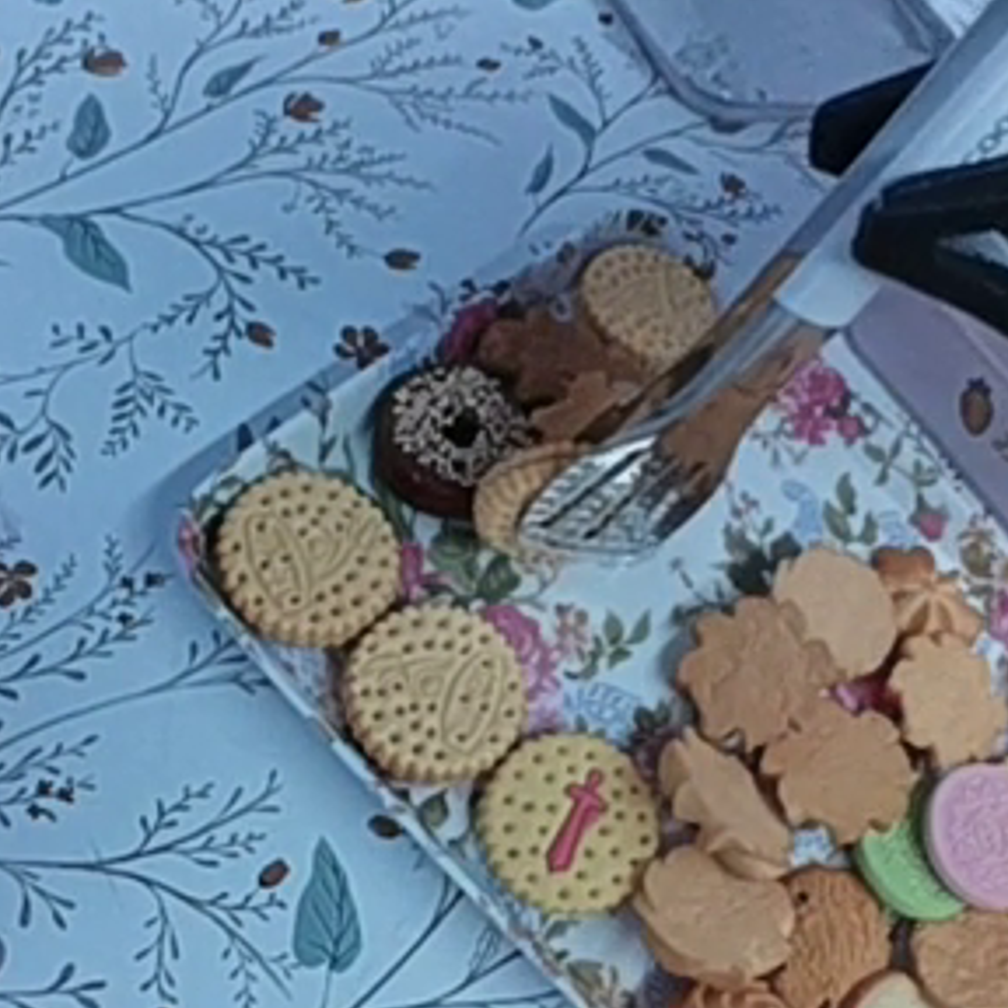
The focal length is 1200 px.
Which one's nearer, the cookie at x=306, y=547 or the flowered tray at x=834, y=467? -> That would be the cookie.
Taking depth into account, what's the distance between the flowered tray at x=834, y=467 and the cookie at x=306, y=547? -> Close to 18.2 centimeters.
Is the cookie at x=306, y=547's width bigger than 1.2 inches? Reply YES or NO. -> YES
